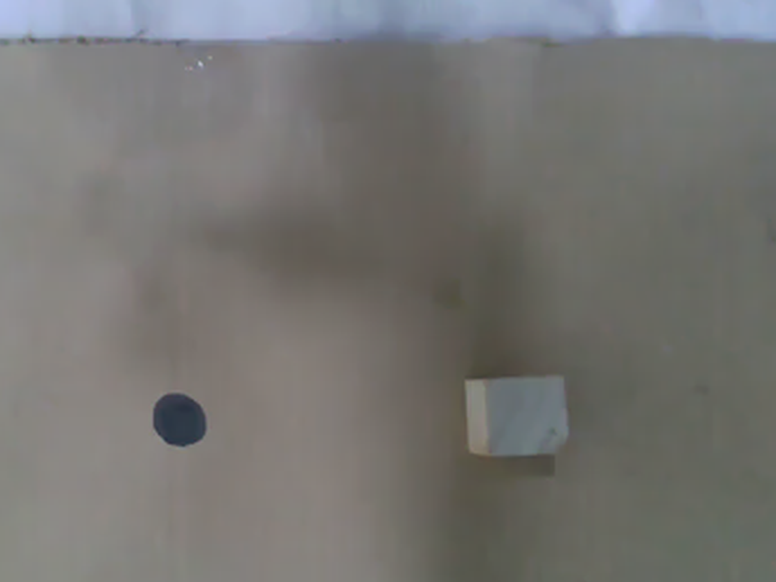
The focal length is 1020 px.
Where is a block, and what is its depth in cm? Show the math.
Position in the image: (517, 413)
Opposite edges: (467, 419), (566, 414)
Span in pixels = √((566 - 467)² + (419 - 414)²) = 99 px
Real span ≈ 3.8 cm
Distance from the camera = focal length · real span / span in pixels = 1020 · 3.8 / 99 = 39.2 cm
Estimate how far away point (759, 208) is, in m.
0.424
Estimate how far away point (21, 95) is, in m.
0.421
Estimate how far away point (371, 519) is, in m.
0.421
